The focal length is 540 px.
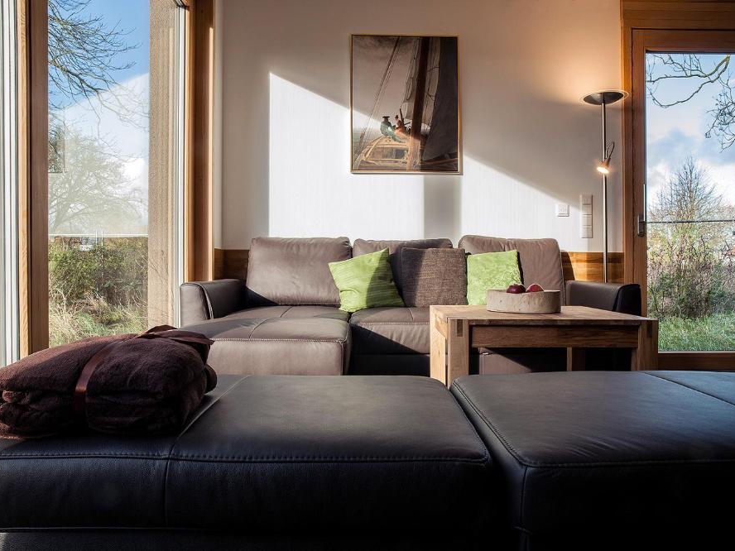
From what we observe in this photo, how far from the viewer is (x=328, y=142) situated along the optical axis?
3873 mm

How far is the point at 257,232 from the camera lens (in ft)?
12.7

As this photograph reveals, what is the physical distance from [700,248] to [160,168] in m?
3.76

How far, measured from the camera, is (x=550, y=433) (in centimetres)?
94

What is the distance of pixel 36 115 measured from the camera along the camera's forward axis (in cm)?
195

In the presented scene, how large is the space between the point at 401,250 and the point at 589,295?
117 centimetres

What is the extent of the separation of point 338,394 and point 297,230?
9.03 feet

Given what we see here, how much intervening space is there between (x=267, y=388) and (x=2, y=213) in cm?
125

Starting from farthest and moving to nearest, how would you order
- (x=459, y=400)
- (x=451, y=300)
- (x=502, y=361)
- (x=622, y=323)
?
1. (x=451, y=300)
2. (x=502, y=361)
3. (x=622, y=323)
4. (x=459, y=400)

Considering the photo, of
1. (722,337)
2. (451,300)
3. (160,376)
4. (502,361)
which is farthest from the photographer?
(722,337)

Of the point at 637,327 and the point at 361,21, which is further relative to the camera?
the point at 361,21

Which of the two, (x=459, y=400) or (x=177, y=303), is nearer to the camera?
(x=459, y=400)

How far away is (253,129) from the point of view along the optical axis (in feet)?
12.7

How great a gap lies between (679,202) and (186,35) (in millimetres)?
3652

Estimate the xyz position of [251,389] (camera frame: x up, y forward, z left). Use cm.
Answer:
(-27, 127, 27)

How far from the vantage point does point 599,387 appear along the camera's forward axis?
1.26 metres

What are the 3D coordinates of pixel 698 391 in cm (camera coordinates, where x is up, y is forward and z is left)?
(-27, 124, -77)

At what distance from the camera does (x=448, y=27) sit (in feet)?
12.7

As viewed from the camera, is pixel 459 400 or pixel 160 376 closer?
pixel 160 376

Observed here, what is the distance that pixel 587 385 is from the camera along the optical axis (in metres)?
1.29

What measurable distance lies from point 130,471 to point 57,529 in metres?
0.16

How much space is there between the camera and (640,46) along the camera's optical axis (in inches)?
153

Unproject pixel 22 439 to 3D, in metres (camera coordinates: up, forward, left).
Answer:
(-0.29, 0.95, 0.61)
